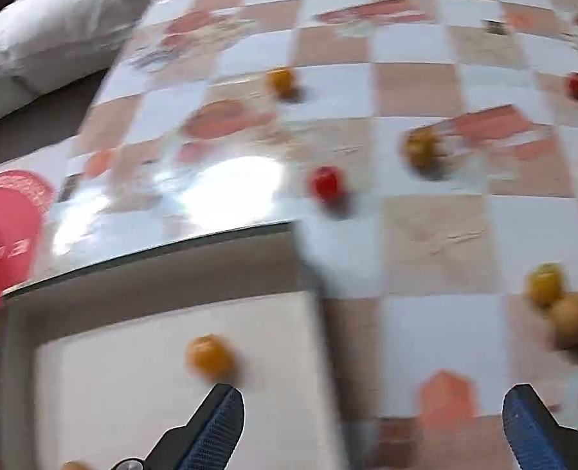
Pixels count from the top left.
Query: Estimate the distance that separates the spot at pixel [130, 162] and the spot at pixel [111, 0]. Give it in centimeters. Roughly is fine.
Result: 89
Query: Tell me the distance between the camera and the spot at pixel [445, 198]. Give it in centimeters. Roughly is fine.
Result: 22
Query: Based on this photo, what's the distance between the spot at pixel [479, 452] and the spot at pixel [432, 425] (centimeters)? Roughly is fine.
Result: 3
